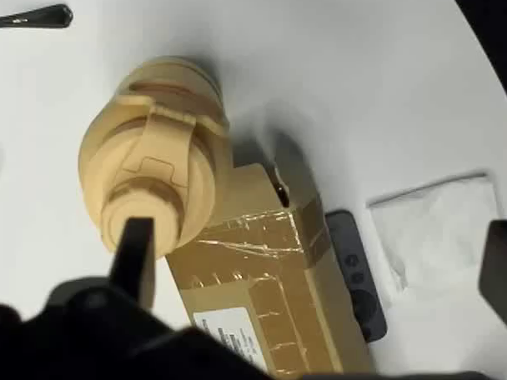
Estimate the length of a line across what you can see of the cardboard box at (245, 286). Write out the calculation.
Physical size: about 13.6 cm
Edges: (185, 306), (335, 257)
Apparent size = sqrt((335 - 185)^2 + (306 - 257)^2) = 158 px
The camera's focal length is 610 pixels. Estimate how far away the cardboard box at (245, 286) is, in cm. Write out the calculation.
Depth = focal length * physical size / apparent size = 610 * 13.6 / 158 = 52.5 cm
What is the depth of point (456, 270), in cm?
57.7
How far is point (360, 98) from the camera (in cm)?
53.5
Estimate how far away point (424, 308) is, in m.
0.594
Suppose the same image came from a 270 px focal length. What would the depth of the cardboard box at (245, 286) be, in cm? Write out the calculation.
Depth = focal length * physical size / apparent size = 270 * 13.6 / 158 = 23.2 cm
